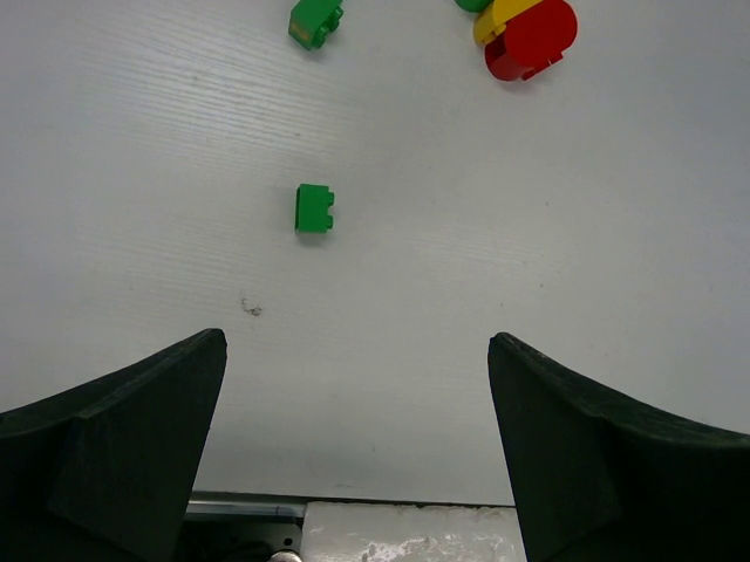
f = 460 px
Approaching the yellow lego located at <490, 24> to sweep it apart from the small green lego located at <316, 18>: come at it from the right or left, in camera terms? Left
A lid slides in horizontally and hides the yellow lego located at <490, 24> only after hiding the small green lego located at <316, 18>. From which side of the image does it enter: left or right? Left
